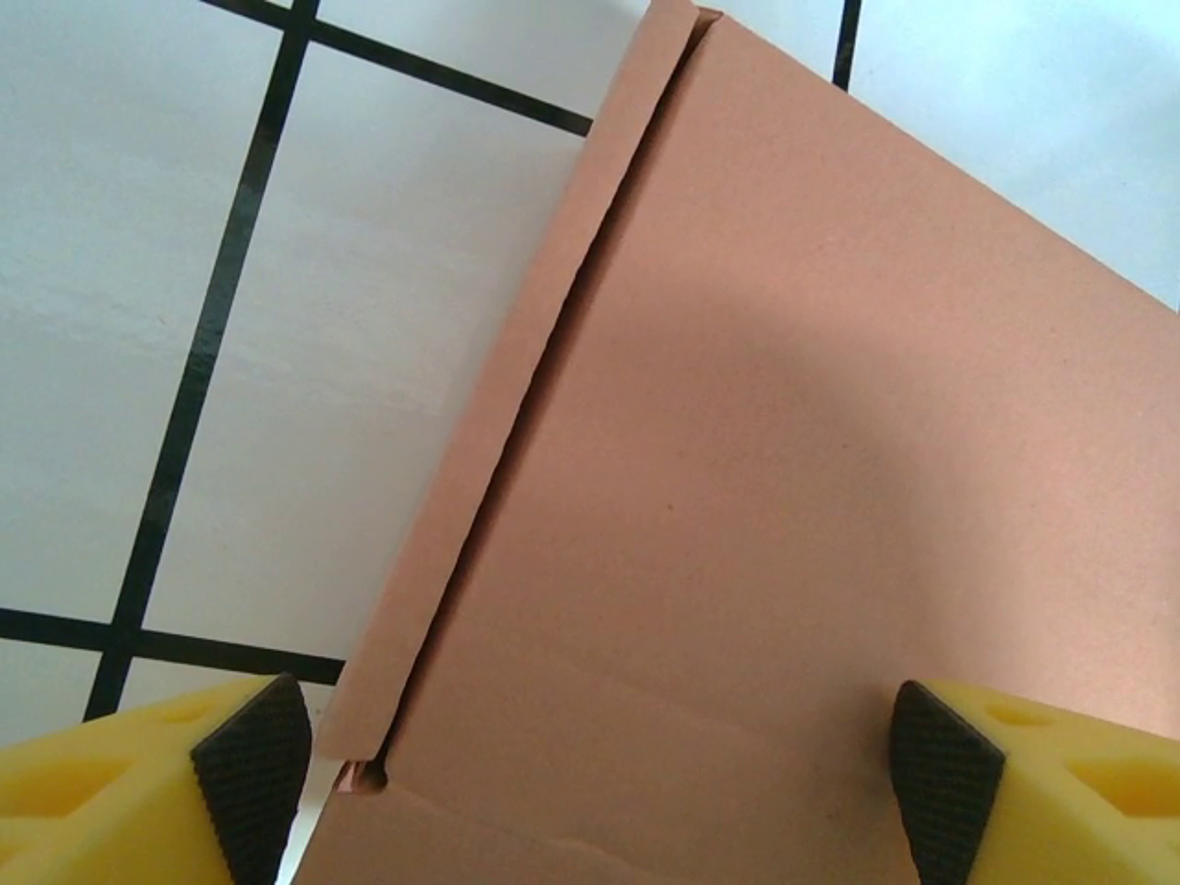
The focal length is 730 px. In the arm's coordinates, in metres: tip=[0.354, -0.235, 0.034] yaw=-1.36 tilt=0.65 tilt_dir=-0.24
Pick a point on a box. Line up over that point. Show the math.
Box: pixel (817, 434)
Where the gripper would land: (597, 712)
Offset right in the image: about 0.026 m
Offset up in the image: about 0.035 m
Image right, in the arm's axes = (cos(yaw), sin(yaw)) = (cos(-1.36), sin(-1.36)) = (0.209, -0.978)
Image up, in the arm's axes = (-sin(yaw), cos(yaw)) = (0.978, 0.209)
Move = offset right * image right + offset up * image up = 0.026 * (0.209, -0.978) + 0.035 * (0.978, 0.209) = (0.040, -0.018) m
New position = tip + move = (0.354, -0.235) + (0.040, -0.018) = (0.394, -0.253) m
Length of the move = sqrt(0.040^2 + (-0.018)^2) = 0.044 m
Already lined up (within 0.02 m)? 0.044 >= 0.02, so no
